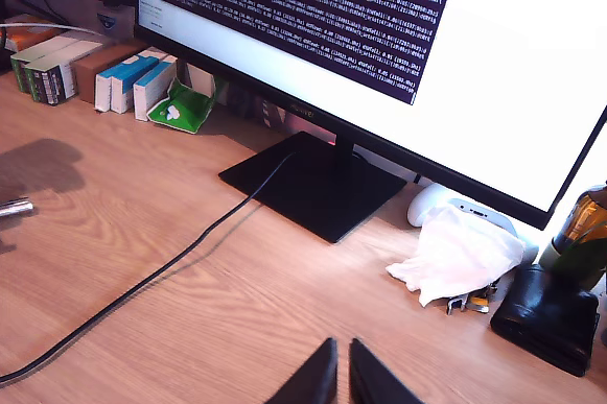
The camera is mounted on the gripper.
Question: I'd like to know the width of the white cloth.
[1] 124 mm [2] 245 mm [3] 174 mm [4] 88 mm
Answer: 4

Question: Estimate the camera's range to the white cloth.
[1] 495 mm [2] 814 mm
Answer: 1

